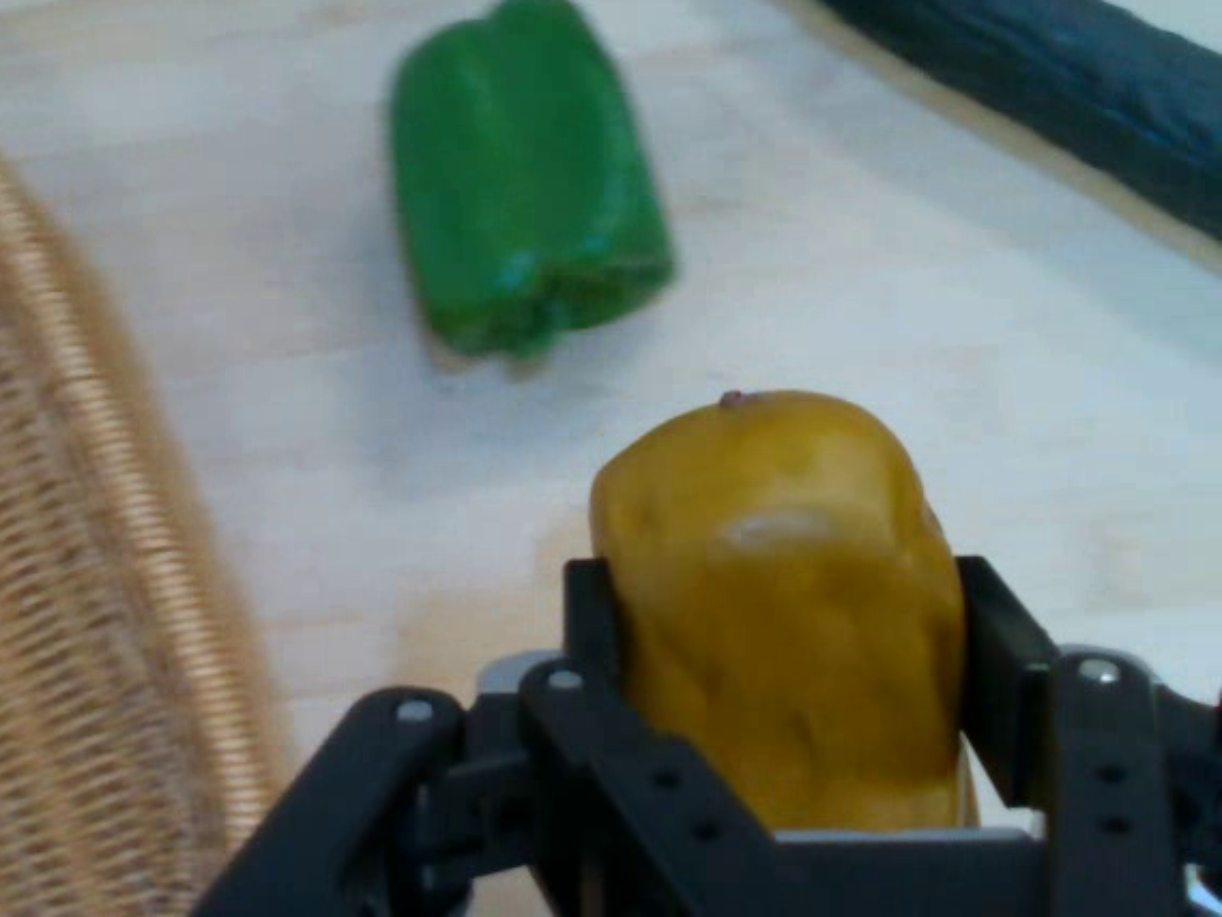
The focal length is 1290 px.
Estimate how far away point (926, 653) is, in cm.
15.6
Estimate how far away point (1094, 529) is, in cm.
32.0
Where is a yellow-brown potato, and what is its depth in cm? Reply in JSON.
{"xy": [782, 595], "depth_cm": 15.5}
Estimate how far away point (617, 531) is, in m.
0.169
